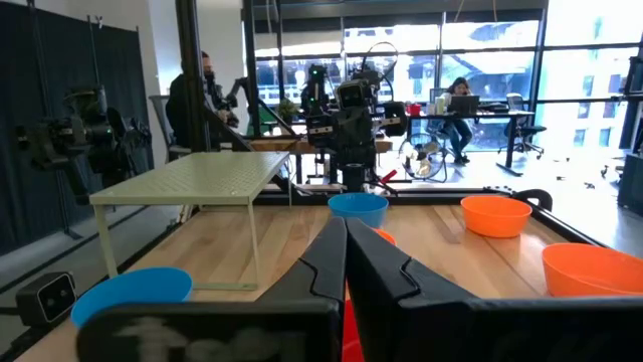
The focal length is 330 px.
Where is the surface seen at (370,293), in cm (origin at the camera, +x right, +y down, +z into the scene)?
(1.2, 2.7, 7.8)

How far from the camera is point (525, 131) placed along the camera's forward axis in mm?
4079

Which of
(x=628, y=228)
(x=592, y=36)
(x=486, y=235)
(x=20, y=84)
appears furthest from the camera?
(x=592, y=36)

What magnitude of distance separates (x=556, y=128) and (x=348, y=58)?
111.88 inches

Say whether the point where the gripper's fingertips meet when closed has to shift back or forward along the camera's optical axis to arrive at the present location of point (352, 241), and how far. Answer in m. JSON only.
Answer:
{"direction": "back", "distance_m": 0.019}

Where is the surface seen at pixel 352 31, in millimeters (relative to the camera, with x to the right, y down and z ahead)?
(414, -1899, 4180)

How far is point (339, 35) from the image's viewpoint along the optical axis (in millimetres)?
4193

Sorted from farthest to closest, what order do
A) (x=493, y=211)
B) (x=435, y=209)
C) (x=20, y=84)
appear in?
(x=20, y=84) → (x=435, y=209) → (x=493, y=211)

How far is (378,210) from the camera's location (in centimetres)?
48.0

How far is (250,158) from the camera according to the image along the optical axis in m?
0.651

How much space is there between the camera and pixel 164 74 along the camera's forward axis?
3355 millimetres

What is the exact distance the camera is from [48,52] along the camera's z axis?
2.512 meters

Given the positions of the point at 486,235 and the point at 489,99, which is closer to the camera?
the point at 486,235

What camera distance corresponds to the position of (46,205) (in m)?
2.576

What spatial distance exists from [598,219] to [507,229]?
3.052 metres

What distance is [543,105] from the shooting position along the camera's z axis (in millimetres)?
4164

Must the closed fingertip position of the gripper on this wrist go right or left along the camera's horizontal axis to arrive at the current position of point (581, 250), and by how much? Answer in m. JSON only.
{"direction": "right", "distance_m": 0.345}

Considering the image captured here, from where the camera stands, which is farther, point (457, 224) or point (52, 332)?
point (457, 224)

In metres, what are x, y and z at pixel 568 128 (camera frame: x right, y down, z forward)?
(3.208, -0.669, 4.180)

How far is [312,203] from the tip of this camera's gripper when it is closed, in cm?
67.4

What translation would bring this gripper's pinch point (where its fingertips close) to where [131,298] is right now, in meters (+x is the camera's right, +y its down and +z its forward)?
(-0.239, 0.124, 0.283)

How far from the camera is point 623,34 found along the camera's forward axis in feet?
12.807

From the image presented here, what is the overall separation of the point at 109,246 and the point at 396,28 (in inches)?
172.19

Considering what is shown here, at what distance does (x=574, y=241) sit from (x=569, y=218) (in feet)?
9.491

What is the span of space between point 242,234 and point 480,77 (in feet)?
14.451

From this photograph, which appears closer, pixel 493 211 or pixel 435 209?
pixel 493 211

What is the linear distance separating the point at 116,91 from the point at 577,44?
204.85 inches
